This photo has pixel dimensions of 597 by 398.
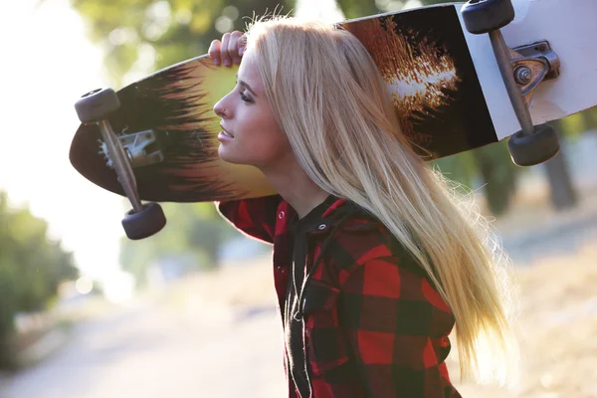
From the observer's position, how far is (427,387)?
199cm

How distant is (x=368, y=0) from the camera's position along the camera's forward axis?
873cm

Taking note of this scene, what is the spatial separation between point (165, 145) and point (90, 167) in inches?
13.2

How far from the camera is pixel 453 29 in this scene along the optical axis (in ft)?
8.30

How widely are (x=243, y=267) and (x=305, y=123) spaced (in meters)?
36.2

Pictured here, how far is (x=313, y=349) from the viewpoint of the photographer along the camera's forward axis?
80.7 inches

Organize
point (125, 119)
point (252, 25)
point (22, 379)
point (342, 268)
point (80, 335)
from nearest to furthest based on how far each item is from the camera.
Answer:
point (342, 268), point (252, 25), point (125, 119), point (22, 379), point (80, 335)

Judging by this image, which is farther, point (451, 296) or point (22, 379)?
point (22, 379)

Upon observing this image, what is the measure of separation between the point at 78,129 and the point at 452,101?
4.78 feet

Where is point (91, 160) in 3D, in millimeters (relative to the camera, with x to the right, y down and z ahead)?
(-831, -153, 3193)

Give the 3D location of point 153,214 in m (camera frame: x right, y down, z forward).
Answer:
(-0.50, 0.05, 2.78)

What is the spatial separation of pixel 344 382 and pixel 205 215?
16.4m

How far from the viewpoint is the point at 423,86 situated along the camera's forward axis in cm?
259

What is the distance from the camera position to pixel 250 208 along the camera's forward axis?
2994 millimetres

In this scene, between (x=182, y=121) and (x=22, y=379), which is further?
(x=22, y=379)

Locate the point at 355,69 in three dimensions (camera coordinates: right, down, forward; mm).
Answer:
(168, -382, 2348)

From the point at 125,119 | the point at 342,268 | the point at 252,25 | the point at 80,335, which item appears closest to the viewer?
the point at 342,268

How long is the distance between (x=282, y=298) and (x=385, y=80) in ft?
2.50

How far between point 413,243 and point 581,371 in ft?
10.7

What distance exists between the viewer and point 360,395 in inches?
80.4

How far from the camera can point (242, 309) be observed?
57.1ft

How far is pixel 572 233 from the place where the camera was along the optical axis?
11961 millimetres
